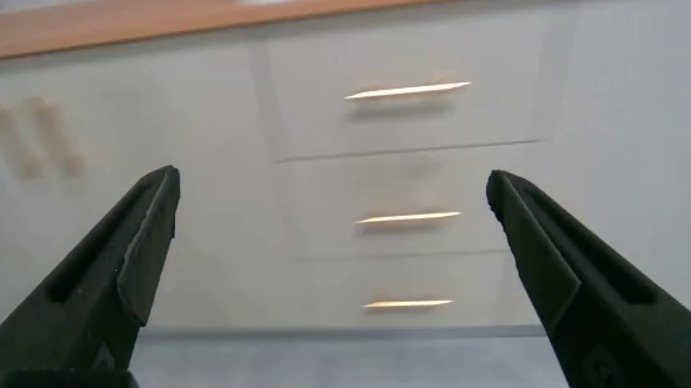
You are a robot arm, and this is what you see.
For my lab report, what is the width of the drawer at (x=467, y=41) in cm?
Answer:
21.2 centimetres.
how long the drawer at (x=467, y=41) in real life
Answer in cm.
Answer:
37.7 centimetres.
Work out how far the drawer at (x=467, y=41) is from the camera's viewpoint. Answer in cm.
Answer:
55.7 centimetres.
